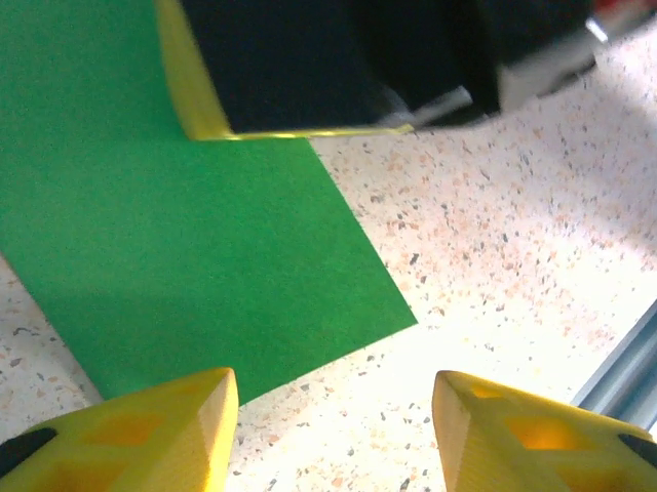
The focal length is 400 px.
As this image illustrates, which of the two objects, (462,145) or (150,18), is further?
(462,145)

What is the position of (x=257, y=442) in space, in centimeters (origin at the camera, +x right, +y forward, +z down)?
(-2.4, 13.3, 6.6)

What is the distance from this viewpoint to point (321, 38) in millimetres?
69

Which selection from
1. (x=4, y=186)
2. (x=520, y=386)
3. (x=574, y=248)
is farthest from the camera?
(x=574, y=248)

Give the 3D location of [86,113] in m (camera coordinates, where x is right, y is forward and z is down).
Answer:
(-0.075, 0.122, -0.041)

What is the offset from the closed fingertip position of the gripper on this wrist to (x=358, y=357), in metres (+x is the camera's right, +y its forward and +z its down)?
(0.010, 0.056, 0.008)

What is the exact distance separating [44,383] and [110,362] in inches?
0.70

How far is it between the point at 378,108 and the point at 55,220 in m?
0.106

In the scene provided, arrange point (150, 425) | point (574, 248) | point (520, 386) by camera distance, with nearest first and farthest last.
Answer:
point (150, 425) < point (520, 386) < point (574, 248)

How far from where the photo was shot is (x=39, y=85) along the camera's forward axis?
0.399 feet

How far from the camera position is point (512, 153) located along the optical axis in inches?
7.36

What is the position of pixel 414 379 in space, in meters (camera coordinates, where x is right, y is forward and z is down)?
(0.033, 0.155, 0.052)

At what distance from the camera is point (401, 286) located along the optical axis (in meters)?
0.158

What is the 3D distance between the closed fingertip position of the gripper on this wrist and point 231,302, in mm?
45

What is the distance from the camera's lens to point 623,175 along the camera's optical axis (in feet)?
0.693

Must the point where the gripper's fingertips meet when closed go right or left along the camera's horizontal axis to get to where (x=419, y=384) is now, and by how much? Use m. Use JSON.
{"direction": "right", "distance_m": 0.034}

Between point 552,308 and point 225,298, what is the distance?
0.149 m

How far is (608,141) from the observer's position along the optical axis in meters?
0.210

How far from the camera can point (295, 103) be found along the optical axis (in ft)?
0.244

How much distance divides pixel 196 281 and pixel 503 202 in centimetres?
13.7

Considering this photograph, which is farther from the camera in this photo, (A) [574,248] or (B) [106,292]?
(A) [574,248]

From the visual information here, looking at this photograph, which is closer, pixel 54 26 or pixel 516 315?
pixel 54 26

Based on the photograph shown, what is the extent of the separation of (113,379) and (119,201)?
5.5 centimetres

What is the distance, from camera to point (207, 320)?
0.122 metres

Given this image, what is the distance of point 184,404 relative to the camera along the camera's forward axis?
74mm

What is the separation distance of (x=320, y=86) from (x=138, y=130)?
7.8cm

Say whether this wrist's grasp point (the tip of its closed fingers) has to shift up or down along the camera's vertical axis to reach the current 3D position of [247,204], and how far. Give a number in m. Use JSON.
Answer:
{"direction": "up", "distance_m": 0.047}
